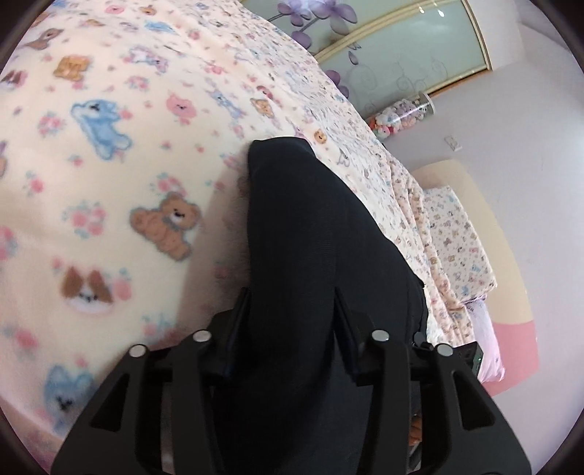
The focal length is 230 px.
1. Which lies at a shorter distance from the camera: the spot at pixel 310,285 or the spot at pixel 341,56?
the spot at pixel 310,285
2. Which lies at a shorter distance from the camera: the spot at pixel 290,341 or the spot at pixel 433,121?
the spot at pixel 290,341
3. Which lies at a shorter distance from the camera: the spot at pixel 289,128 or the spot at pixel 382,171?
the spot at pixel 289,128
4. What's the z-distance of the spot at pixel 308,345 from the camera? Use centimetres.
8.2 centimetres
